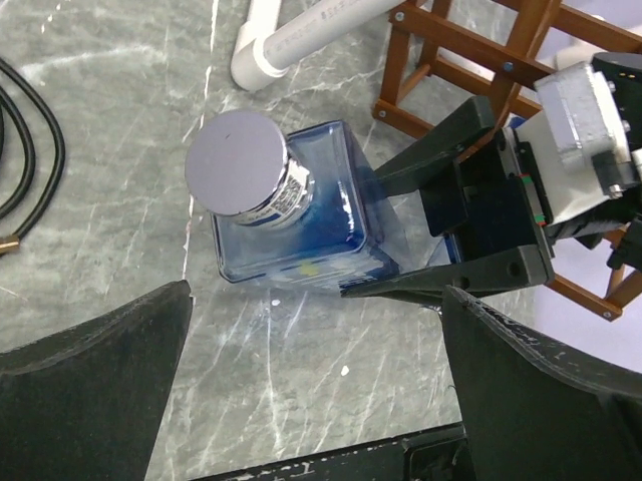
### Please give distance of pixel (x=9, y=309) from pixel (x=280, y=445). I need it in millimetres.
229 mm.

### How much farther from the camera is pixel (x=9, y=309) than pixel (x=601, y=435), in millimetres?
196 mm.

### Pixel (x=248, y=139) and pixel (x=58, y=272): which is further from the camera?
Pixel (x=58, y=272).

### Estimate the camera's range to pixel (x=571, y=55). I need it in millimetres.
520 mm.

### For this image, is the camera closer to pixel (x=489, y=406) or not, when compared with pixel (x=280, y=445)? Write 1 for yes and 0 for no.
1

